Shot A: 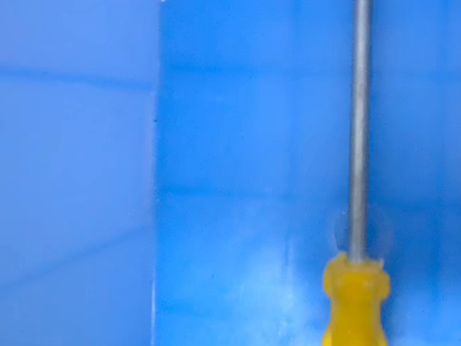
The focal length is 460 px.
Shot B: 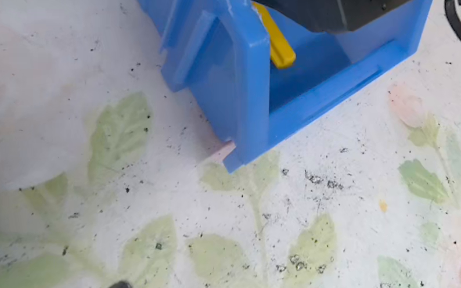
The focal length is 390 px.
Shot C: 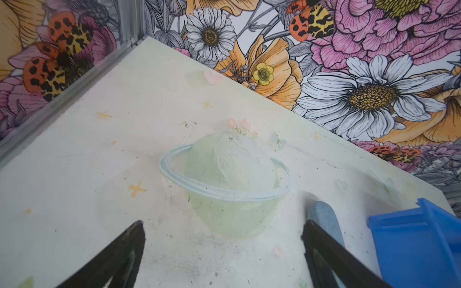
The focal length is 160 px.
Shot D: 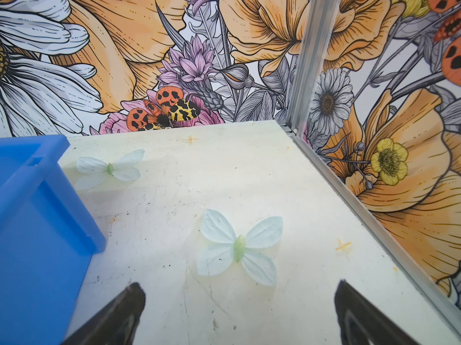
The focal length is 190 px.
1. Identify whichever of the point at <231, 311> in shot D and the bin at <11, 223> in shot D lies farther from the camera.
The point at <231, 311> in shot D.
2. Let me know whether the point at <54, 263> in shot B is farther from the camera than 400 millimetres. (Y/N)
N.
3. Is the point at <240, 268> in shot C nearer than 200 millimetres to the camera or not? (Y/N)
N.
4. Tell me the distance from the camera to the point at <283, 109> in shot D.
499 millimetres.
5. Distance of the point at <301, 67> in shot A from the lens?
129 millimetres.
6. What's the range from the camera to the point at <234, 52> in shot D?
398 millimetres.
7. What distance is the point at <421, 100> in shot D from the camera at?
233 millimetres.
